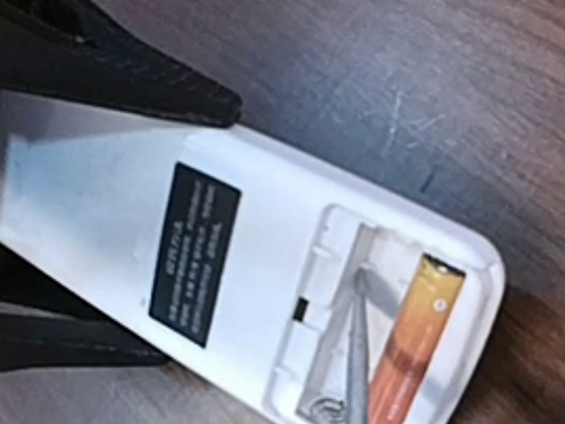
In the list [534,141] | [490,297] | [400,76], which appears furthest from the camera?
[400,76]

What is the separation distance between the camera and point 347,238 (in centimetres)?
13.0

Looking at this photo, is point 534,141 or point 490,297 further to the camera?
point 534,141

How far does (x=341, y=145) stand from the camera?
172mm

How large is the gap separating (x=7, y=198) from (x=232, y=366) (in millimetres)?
75

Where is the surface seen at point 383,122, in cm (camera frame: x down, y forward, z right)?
(-2.1, 16.8, 2.4)

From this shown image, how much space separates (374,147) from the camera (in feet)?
0.549

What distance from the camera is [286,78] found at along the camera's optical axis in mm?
185

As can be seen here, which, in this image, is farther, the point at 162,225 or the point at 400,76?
the point at 400,76

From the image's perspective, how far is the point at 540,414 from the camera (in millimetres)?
133

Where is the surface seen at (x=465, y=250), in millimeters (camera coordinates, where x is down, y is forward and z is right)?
(7, 122, 32)

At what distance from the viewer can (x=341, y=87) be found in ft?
0.577

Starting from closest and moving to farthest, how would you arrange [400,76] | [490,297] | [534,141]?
[490,297] < [534,141] < [400,76]

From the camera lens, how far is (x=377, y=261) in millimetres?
131

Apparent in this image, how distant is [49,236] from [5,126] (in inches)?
1.18

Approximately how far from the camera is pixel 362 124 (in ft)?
0.559

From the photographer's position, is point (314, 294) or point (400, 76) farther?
point (400, 76)

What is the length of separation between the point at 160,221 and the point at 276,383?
0.041 m

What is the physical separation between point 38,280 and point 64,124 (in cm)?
4.9

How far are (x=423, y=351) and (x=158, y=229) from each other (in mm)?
60

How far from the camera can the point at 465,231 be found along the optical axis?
4.90 inches

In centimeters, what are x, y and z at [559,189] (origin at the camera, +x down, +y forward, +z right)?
(-0.6, 14.2, 5.8)

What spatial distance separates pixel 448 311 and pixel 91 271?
0.273 ft
